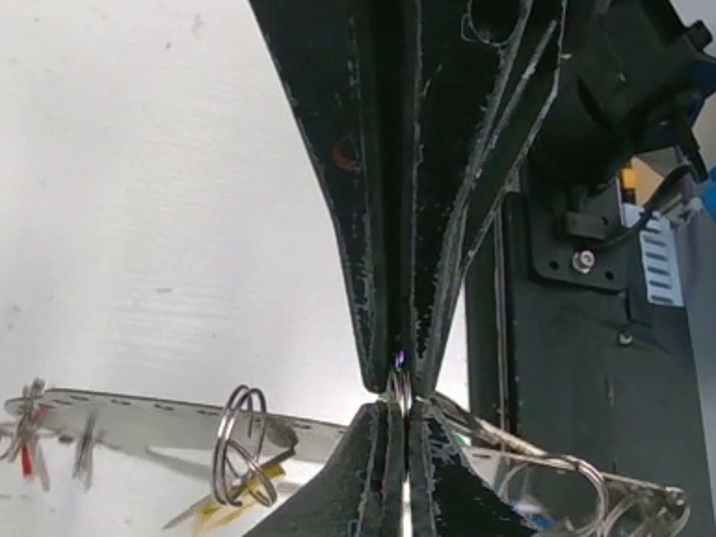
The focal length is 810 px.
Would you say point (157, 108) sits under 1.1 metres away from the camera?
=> yes
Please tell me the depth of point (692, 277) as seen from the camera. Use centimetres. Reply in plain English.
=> From the lens, point (692, 277) is about 53.3 centimetres away.
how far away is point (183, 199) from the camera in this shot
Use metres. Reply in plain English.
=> The camera sees point (183, 199) at a depth of 0.446 metres.
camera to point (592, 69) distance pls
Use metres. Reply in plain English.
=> Relative to the camera, point (592, 69) sits at a depth of 0.456 metres.
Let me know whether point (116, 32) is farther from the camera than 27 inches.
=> no
